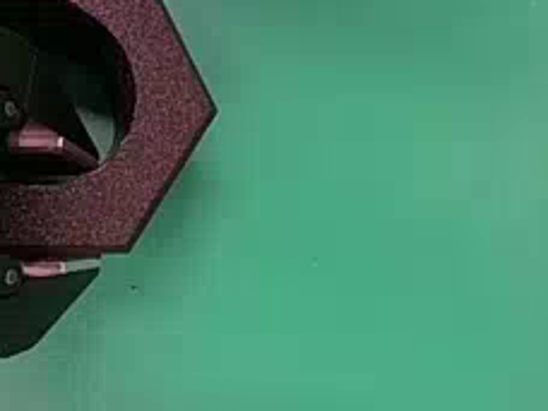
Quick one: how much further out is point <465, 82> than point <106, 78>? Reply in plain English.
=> It's 83 mm farther away.
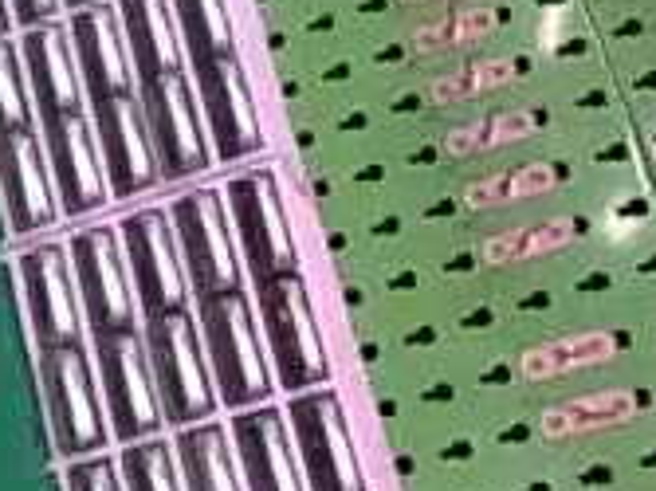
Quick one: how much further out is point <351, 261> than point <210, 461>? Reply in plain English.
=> It's 162 mm farther away.
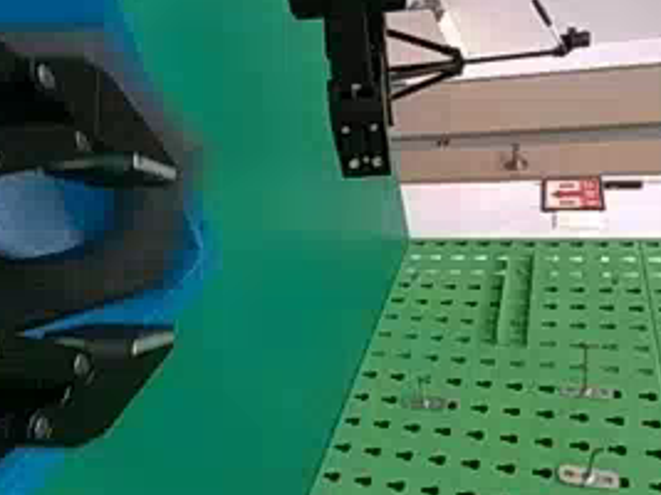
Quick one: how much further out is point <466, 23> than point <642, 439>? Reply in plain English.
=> It's 2070 mm farther away.
